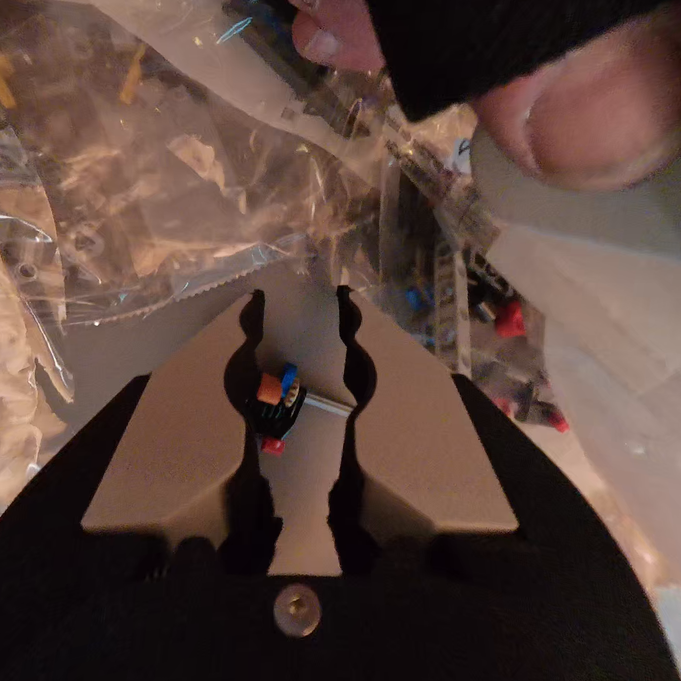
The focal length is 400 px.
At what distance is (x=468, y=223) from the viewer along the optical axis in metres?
0.129

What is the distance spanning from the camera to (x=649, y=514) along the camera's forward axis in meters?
0.096

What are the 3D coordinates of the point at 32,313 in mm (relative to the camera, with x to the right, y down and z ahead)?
(-119, -11, 142)

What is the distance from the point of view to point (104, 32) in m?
0.134

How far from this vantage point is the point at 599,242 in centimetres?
6.8

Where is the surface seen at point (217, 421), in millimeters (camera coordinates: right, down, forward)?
(-25, 16, 79)

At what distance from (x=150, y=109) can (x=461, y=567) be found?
17.2cm

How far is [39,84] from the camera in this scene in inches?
5.20

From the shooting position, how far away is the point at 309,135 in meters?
0.155

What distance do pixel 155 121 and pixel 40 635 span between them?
159 millimetres

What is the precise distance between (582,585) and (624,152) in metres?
0.057

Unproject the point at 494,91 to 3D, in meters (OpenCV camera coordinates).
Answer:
(0.018, -0.030, 0.049)

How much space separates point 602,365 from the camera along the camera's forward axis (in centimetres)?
8.6

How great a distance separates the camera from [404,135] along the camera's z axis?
5.80 inches

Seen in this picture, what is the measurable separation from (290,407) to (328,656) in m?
0.122

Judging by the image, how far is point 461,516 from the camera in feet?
0.220
